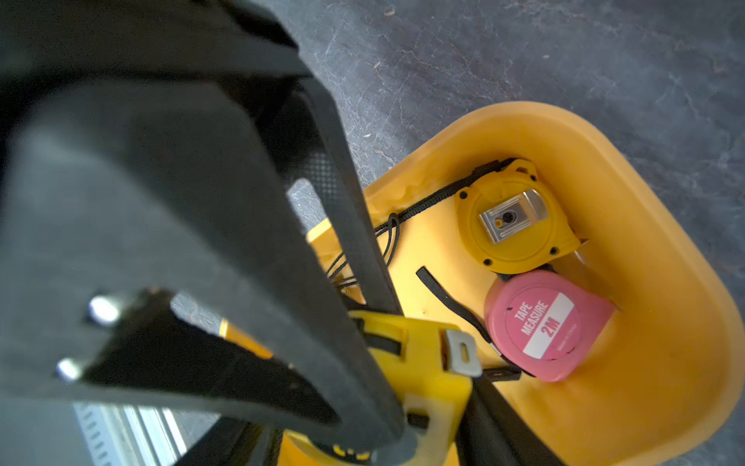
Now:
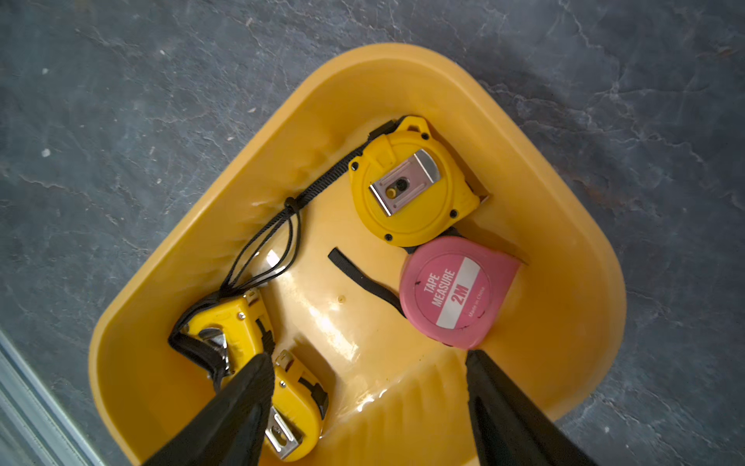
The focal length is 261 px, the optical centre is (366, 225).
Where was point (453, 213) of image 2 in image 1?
[553, 250]
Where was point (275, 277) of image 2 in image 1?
hidden
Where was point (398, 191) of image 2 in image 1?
[505, 223]
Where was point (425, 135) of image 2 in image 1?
[533, 177]
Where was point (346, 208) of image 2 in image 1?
[440, 231]
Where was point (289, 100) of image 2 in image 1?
[436, 136]
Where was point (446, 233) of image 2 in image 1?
[542, 267]
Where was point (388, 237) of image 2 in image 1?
[487, 262]
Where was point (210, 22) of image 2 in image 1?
[344, 61]
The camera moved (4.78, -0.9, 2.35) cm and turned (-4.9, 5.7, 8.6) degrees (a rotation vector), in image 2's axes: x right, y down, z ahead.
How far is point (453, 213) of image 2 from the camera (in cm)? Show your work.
Same point in image 1: (553, 250)
Lens distortion: small
Corrected for the turn = (553, 250) rotated by (4.9, -5.7, -8.6) degrees = (516, 202)
Shift in x = 516 - 453 = 63 px
Pixels from centre = 516 - 366 = 150 px
Depth = (focal length * move right - pixels from centre * move ahead) / shift = (261 * 4.78 - 150 * 2.35) / 63 = (1247.58 - 352.5) / 63 = 895.08 / 63 = 14.2 cm
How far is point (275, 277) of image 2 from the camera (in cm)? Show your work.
Same point in image 1: hidden, so can't triangulate
Depth ~ 18.2 cm
